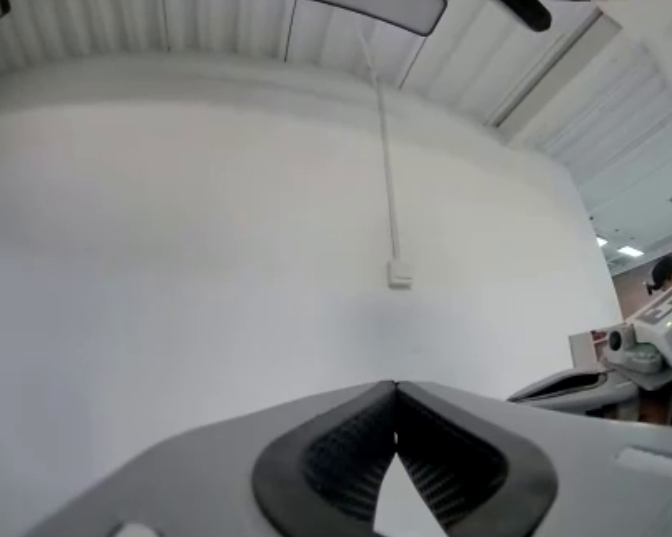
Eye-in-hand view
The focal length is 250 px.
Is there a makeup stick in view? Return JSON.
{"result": false}
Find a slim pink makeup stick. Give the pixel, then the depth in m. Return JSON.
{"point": null, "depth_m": null}
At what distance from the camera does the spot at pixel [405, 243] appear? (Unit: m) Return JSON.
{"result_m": 1.001}
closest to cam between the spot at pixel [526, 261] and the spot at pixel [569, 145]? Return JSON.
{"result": "spot at pixel [526, 261]"}
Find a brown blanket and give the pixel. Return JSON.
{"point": null}
